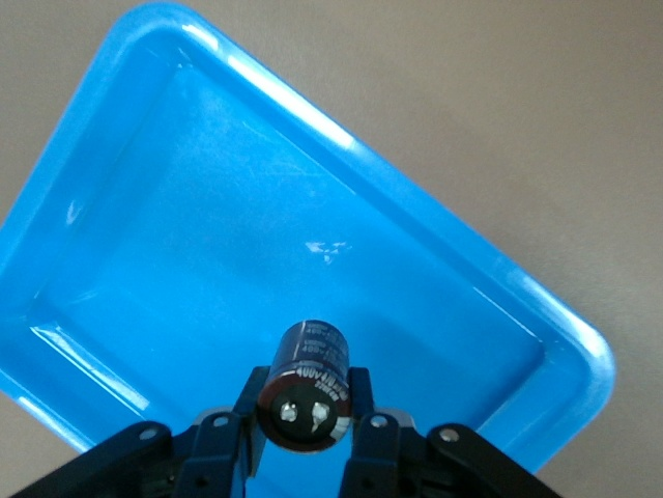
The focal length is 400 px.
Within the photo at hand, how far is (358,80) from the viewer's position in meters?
0.232

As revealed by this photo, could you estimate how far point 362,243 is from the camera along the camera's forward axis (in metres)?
0.247

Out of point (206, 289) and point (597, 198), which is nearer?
point (597, 198)

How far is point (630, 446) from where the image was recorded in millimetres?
253

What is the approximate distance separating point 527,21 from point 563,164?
8.1 centimetres

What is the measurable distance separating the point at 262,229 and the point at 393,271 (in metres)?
0.085

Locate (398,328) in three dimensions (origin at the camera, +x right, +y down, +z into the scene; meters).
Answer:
(0.040, 0.047, 0.255)

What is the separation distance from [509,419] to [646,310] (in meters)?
0.105

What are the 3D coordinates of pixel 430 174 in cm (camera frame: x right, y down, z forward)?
(5.7, -4.6, 23.7)

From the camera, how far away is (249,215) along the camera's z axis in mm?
252

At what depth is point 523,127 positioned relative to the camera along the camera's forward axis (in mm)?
227

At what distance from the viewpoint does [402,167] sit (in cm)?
23.8

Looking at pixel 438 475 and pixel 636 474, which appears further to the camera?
pixel 636 474

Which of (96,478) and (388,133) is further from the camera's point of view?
(388,133)

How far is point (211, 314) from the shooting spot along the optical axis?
0.266m

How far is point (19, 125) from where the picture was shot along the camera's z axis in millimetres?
259

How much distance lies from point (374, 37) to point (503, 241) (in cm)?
14.0

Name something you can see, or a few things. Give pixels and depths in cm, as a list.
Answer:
- tray floor (259, 240): 25.4 cm
- capacitor (307, 374): 12.4 cm
